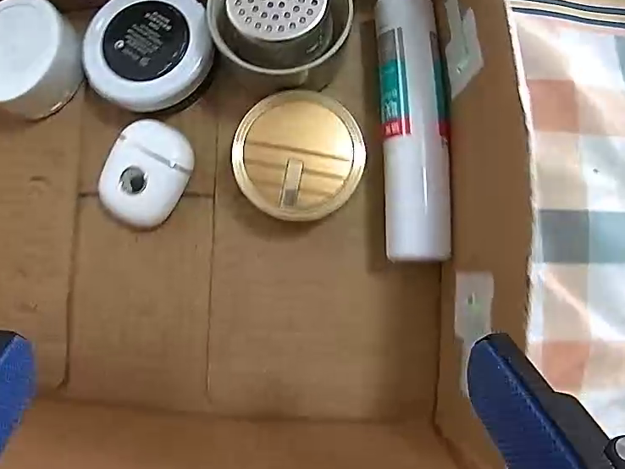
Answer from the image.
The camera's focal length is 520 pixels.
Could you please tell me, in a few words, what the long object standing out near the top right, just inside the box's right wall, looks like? A white tube with green and red markings
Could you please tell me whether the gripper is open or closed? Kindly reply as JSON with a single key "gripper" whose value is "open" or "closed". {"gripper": "open"}
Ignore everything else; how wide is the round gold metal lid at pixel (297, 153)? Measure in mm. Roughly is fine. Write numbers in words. sixty-three millimetres
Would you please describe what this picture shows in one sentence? An open gripper is over a cardboard box holding white round containers, a small white case, a metal piece with a perforated top, a round gold-coloured item and a white tube, with a checked cloth beside the box.
